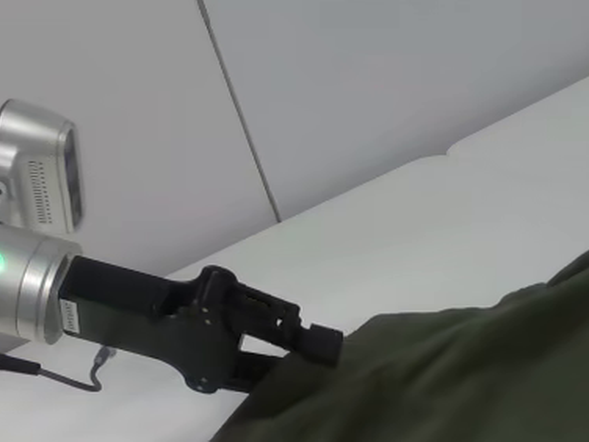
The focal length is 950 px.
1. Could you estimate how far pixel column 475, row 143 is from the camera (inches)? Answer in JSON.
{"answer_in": 34.5}
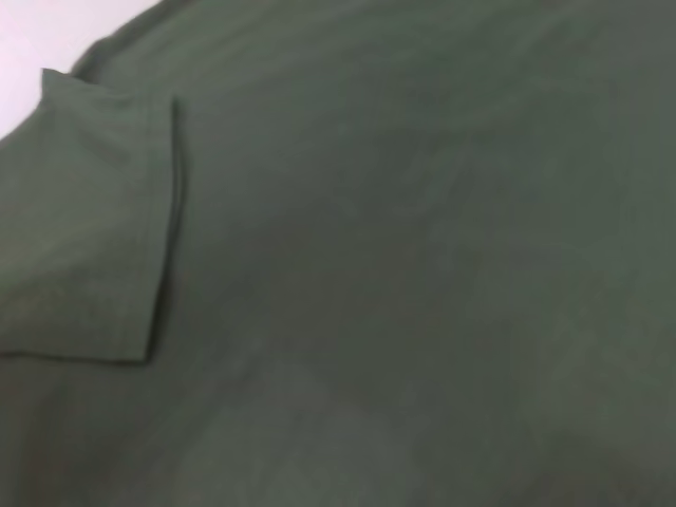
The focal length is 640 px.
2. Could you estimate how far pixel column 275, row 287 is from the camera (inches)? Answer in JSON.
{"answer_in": 13.0}
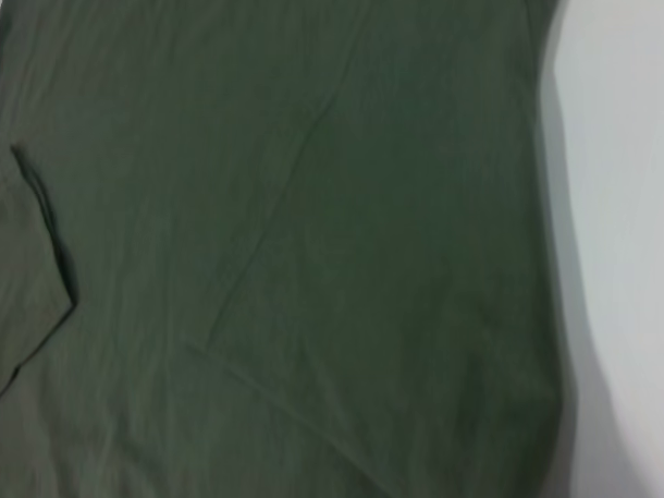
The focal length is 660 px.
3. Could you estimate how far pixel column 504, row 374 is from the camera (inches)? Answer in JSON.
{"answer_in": 8.4}
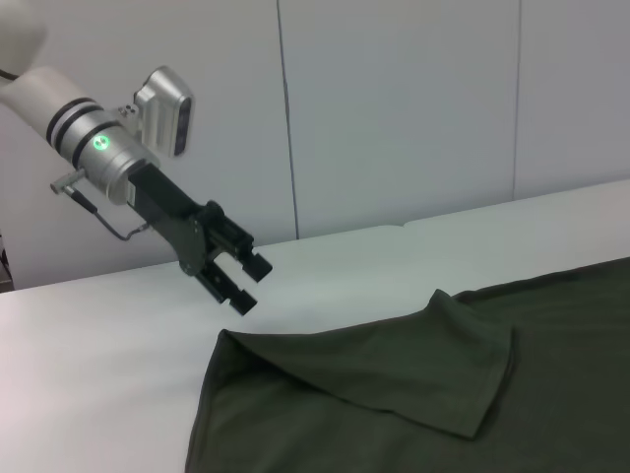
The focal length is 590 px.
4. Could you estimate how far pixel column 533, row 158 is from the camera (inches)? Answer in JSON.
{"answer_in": 40.5}
